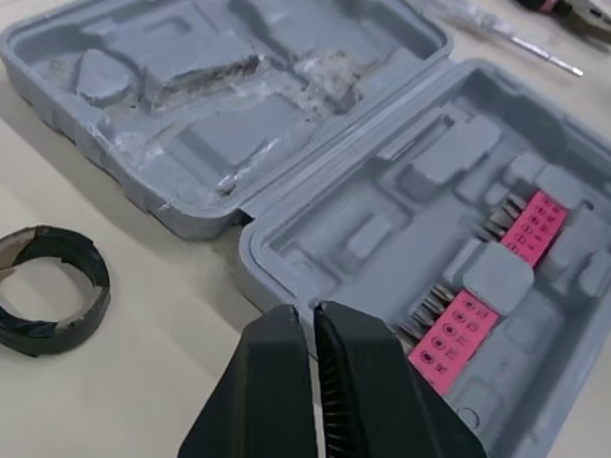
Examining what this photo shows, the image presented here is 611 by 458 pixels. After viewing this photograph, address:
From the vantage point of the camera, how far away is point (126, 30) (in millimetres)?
263

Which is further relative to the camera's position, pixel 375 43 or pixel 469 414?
pixel 375 43

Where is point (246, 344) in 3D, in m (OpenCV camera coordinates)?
(-0.008, 0.016, 0.078)

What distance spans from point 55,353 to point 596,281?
20.8 centimetres

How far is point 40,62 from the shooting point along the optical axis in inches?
9.33

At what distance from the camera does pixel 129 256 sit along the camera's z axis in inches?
8.09

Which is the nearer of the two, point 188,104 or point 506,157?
point 188,104

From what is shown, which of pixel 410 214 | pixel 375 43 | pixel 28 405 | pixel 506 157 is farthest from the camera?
pixel 375 43

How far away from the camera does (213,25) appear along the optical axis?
283 mm

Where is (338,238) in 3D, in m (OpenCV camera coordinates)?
(0.012, 0.004, 0.225)

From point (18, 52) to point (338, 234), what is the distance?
0.146 m

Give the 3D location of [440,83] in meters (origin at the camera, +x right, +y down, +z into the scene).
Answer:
(0.065, -0.071, 0.296)

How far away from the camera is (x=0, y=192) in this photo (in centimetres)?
20.8

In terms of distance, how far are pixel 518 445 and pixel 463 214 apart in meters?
0.105

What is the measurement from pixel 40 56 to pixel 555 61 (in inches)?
12.08

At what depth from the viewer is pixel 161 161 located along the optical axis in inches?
8.89

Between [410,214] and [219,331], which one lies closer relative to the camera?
[219,331]

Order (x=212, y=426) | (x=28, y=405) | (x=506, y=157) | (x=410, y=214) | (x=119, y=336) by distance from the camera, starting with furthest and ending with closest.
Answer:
(x=506, y=157)
(x=410, y=214)
(x=119, y=336)
(x=28, y=405)
(x=212, y=426)

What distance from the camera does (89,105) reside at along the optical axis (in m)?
0.222

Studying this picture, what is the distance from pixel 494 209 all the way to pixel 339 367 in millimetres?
207

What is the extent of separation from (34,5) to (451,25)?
0.243 meters

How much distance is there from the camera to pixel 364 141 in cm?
25.4

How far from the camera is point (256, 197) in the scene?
8.43 inches
